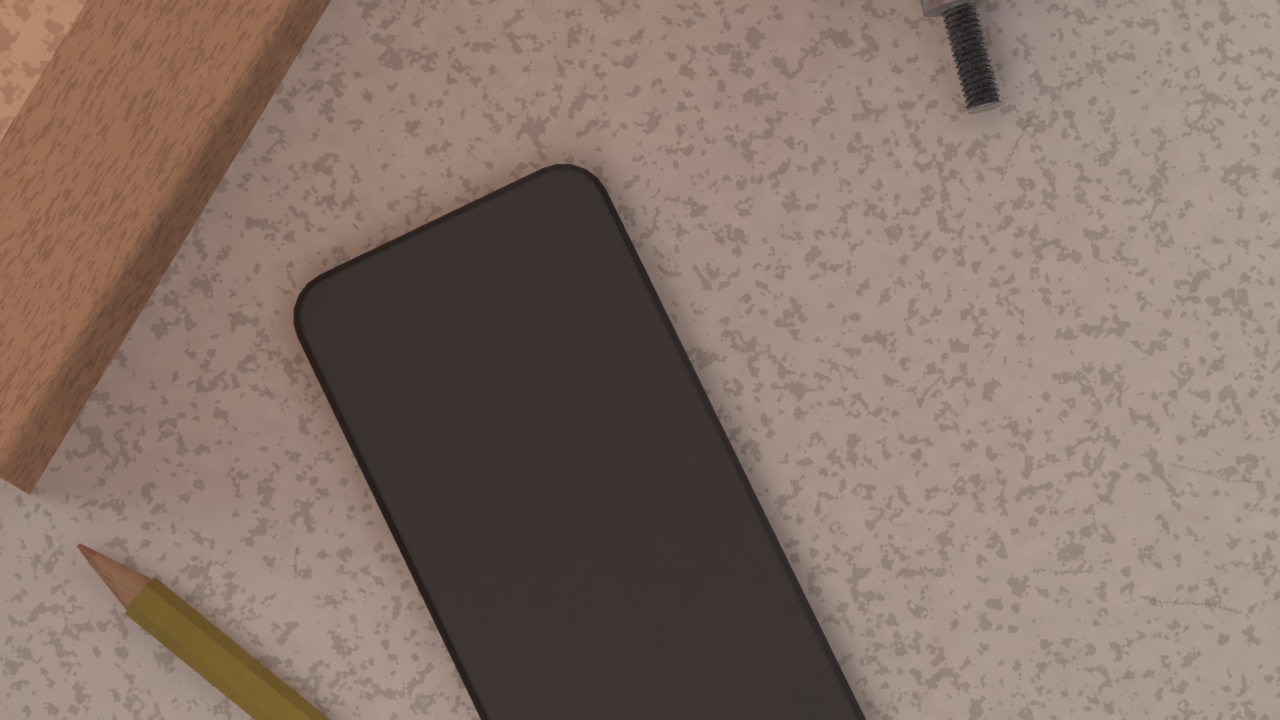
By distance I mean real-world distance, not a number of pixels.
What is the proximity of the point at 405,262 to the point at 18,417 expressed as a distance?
0.328 ft

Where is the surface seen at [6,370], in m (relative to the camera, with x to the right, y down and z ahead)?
(-0.120, 0.002, 0.866)

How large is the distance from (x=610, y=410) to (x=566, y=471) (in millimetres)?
16

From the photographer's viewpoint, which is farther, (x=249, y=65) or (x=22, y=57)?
(x=249, y=65)

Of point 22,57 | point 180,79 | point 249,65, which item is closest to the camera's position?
point 22,57

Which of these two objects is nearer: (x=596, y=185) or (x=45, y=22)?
(x=45, y=22)

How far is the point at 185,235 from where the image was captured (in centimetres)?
97.0

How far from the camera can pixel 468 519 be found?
957 mm

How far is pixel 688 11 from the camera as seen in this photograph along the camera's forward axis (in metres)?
0.979

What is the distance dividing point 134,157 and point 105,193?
11 millimetres

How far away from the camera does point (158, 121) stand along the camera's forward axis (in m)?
0.872

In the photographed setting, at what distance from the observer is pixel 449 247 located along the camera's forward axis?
0.964 meters

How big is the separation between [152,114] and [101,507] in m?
0.131

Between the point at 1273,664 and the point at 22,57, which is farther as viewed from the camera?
the point at 1273,664

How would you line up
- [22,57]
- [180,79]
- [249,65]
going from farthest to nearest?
[249,65]
[180,79]
[22,57]

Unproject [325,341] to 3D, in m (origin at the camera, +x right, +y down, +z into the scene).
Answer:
(-0.066, -0.004, 0.962)

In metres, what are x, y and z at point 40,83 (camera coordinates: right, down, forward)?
(-0.099, -0.046, 0.757)

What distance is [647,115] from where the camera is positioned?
3.204 ft

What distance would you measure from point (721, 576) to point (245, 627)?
101 mm

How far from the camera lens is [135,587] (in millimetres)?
955

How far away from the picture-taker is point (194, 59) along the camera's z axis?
87.1cm

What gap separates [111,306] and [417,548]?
83 millimetres

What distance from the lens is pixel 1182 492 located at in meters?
0.967
